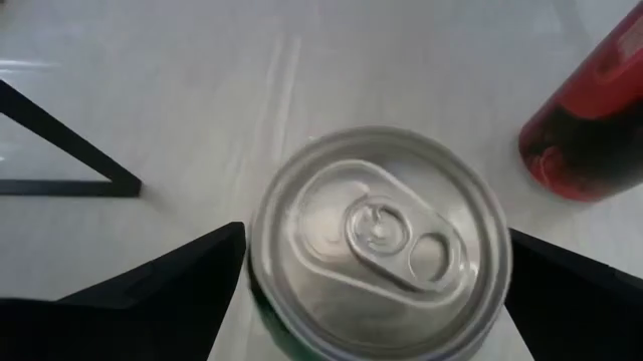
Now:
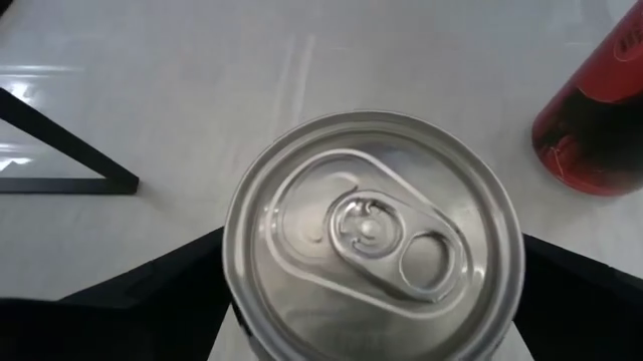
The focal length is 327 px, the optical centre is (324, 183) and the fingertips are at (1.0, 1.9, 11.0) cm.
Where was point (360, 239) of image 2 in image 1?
[373, 240]
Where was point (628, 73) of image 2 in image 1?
[605, 94]
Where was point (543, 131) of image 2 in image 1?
[529, 142]
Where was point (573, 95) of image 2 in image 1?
[556, 110]
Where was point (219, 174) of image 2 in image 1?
[219, 178]
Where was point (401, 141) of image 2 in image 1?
[405, 154]
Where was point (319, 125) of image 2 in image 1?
[333, 138]
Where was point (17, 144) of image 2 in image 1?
[14, 144]
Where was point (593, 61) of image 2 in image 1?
[574, 81]
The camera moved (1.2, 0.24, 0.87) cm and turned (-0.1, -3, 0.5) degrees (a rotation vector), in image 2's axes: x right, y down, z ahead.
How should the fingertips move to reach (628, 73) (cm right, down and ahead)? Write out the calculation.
In image 1: (605, 94)
Lens distortion: small
Corrected for the turn = (605, 94) rotated by (0.1, 3, -0.5) degrees = (636, 86)
Shift in y = 86 − 73 = 13 px
Pixels from centre = 86 − 183 = -97 px
Depth = (focal length × move down − pixels from centre × move ahead) / shift = (327 × 0.24 − (-97) × 0.87) / 13 = (78.48 − (-84.39)) / 13 = 162.87 / 13 = 12.5 cm
Right of the camera ≈ 11.8 cm
Down from the camera ≈ -4.3 cm
From the fingertips = (right, down, depth) − fingertips = (11.8, -4.3, 12.5) − (1.0, 1.9, 11.0) = (10.8, -6.2, 1.5) cm
Would closing now pinch that exact spot? no
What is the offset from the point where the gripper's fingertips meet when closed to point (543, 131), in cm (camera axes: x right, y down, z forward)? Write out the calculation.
In image 1: (529, 142)
Lens distortion: small
Corrected for the turn = (529, 142) rotated by (0.1, 3, -0.5) degrees = (553, 138)
Shift in x = 553 − 543 = 10 px
Pixels from centre = 553 − 324 = 229 px
Depth = (focal length × move right − pixels from centre × move ahead) / shift = (327 × 1.2 − 229 × 0.87) / 10 = (392.4 − 199.23) / 10 = 193.17 / 10 = 19.3 cm
Right of the camera ≈ 13.1 cm
Down from the camera ≈ -3.1 cm
From the fingertips = (right, down, depth) − fingertips = (13.1, -3.1, 19.3) − (1.0, 1.9, 11.0) = (12.1, -5.0, 8.3) cm
Would closing now pinch that exact spot? no
